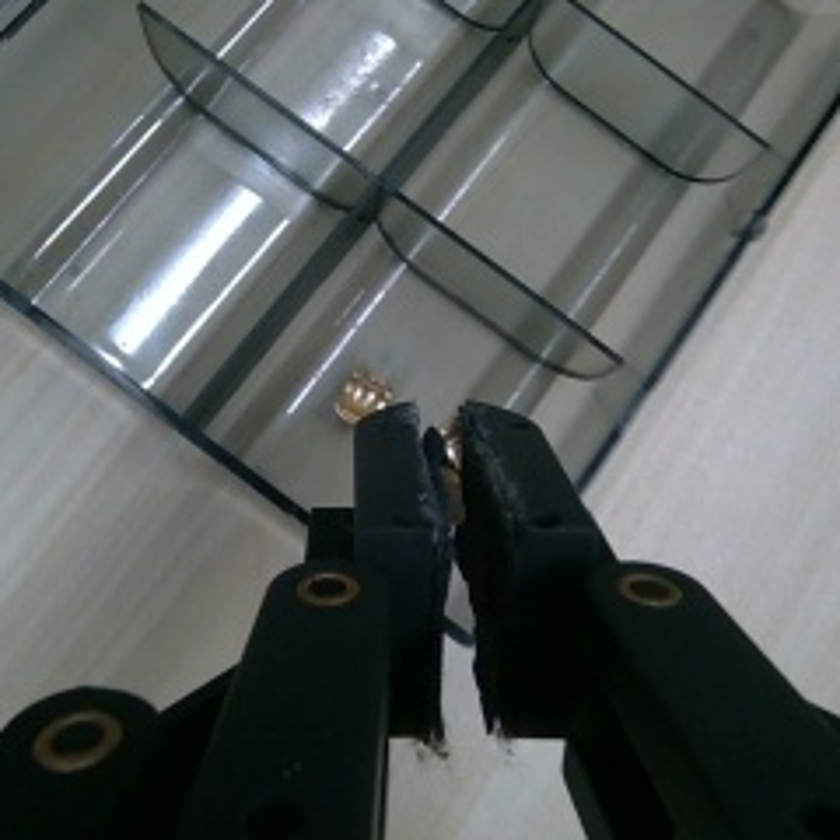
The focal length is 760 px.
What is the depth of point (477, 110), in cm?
18.1
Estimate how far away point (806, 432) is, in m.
0.18
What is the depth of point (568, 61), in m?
0.18
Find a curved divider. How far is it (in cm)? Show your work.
Pixel: (600, 68)
Endpoints: (616, 131), (664, 66)
Apparent size = √((664 - 616)² + (131 - 66)²) = 81 px
Physical size ≈ 1.8 cm
Distance from the camera = focal length × physical size / apparent size = 760 × 1.8 / 81 = 16.9 cm
